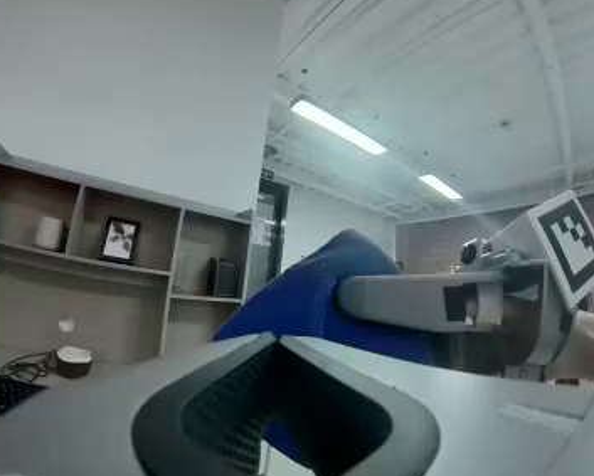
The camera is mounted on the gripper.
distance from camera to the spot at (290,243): 4.493 metres
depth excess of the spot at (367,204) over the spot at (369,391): 5.386 metres
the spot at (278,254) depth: 4.244 metres
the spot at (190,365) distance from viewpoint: 0.081 metres
